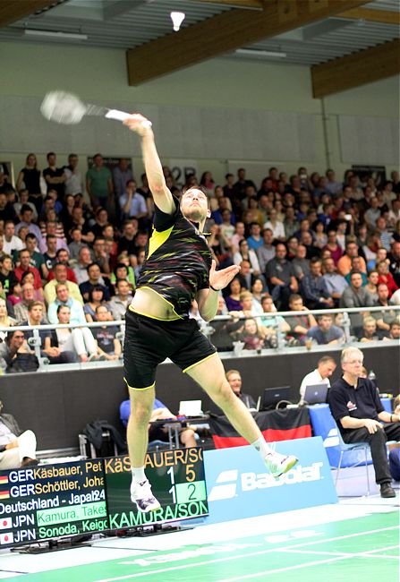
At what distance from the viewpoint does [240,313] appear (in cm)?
1547

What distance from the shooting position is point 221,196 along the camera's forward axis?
823 inches

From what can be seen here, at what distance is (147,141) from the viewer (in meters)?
6.05

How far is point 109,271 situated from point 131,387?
11128 millimetres

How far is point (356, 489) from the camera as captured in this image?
13703mm

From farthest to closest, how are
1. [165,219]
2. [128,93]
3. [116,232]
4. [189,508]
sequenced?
[128,93], [116,232], [189,508], [165,219]

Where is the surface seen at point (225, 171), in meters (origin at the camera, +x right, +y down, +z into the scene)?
(0.62, -2.95, 25.20)

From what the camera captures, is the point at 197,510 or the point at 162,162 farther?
the point at 162,162

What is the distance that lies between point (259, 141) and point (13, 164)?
687 cm

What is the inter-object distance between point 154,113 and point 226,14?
367 centimetres

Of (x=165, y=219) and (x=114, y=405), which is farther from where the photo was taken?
(x=114, y=405)

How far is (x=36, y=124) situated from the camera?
2206cm

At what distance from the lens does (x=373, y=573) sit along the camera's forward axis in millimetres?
8547

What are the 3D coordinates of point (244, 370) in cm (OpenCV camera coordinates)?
(70, 124, 1595)

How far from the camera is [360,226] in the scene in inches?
897

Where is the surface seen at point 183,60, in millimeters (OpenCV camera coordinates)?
(-344, -4923, 21812)

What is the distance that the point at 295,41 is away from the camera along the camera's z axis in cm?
2459

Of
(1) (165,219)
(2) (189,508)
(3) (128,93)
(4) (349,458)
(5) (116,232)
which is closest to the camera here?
(1) (165,219)

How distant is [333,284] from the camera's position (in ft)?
63.6

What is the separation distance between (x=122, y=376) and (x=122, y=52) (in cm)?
1095

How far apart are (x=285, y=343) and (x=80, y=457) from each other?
14.6 ft

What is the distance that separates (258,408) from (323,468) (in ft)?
8.58

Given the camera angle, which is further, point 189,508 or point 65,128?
point 65,128
